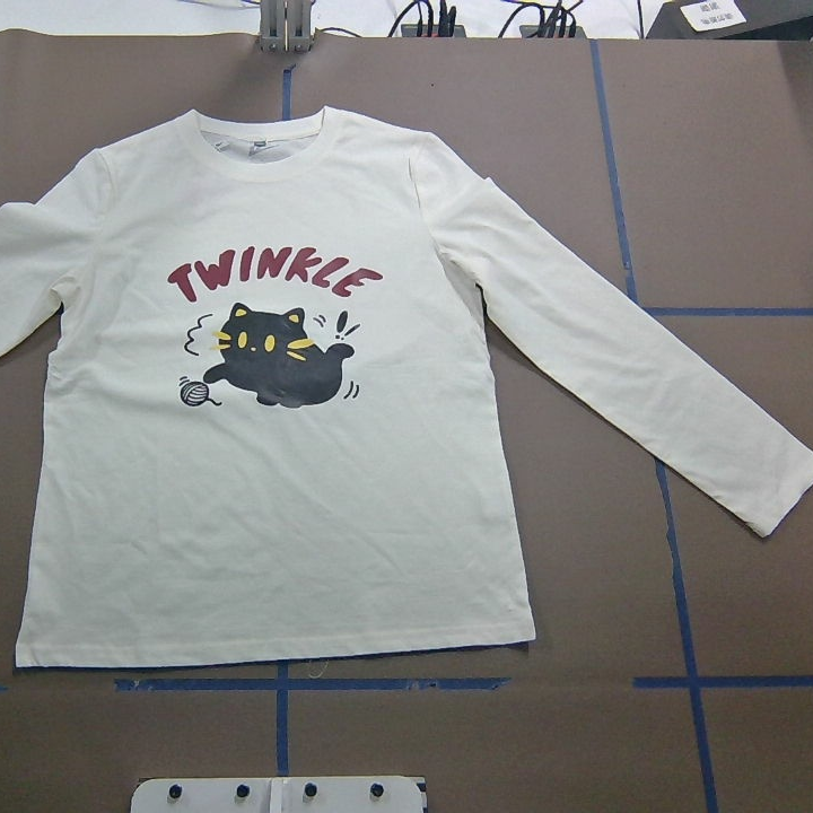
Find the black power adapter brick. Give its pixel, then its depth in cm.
(790, 19), 112.3 cm
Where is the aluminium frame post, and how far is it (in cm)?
(286, 26), 99.3 cm
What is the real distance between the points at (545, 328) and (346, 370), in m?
0.236
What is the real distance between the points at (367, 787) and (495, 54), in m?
0.886
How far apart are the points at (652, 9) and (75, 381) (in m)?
1.011
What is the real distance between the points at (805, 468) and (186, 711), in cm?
68.5
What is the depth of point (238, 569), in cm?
79.4
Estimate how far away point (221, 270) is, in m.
0.916
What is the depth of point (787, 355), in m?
0.890
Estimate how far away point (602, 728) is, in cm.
74.9
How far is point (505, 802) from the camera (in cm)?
72.5
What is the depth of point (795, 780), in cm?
73.5
